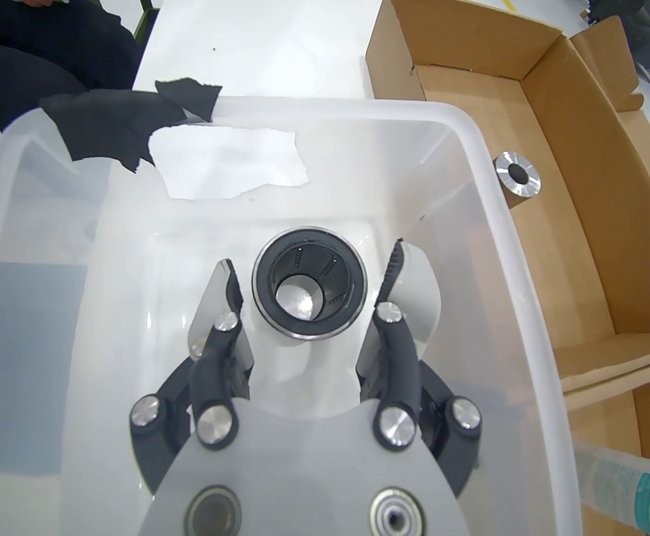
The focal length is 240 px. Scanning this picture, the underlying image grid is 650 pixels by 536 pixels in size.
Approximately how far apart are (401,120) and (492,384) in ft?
0.401

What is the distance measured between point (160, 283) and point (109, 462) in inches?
4.32

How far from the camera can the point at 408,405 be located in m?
0.061

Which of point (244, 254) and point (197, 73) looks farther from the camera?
point (197, 73)

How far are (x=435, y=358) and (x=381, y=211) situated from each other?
0.106 m

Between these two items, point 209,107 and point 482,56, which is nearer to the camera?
point 209,107

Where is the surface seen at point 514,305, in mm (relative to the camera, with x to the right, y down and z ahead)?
(74, 18, 86)

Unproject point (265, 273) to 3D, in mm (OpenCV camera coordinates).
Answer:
(-23, 7, 108)

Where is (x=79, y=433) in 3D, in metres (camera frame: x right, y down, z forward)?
(-0.140, 0.104, 0.132)

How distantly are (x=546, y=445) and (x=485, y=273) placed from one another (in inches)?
2.51

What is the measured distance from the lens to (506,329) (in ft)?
0.295

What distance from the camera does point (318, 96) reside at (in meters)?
0.231

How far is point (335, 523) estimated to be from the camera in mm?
42

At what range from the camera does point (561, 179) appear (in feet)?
0.776

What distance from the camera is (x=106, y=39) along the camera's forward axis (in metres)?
0.376

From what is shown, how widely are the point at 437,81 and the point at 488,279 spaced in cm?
26.2

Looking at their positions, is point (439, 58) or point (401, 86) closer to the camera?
point (401, 86)

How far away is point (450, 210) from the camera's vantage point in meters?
0.117

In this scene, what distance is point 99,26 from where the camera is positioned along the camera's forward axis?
14.36 inches

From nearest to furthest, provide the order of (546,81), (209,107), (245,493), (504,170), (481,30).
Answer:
(245,493), (209,107), (504,170), (481,30), (546,81)

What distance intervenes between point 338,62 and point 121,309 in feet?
0.986

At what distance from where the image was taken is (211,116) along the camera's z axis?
3.71 inches

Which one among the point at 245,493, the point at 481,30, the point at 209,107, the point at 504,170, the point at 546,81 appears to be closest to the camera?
the point at 245,493
